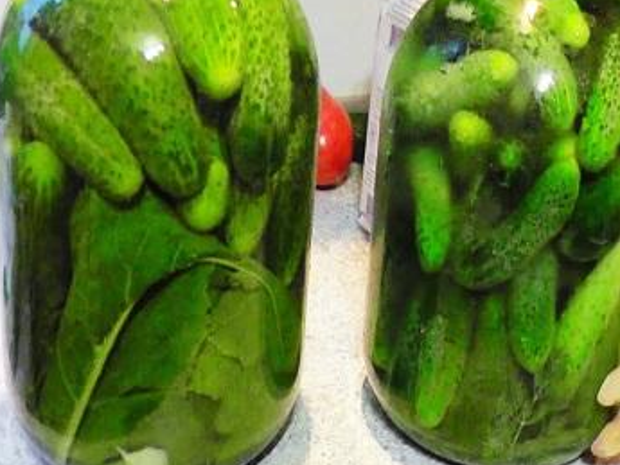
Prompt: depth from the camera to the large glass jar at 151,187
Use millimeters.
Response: 567 mm.

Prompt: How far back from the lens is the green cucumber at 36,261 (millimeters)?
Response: 580 mm.

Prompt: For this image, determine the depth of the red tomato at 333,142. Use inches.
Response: 34.4 in.

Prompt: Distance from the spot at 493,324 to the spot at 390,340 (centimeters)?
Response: 5.2 cm.

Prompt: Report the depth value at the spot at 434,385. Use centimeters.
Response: 63.3 cm.

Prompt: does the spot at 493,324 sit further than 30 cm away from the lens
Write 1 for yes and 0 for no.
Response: 1

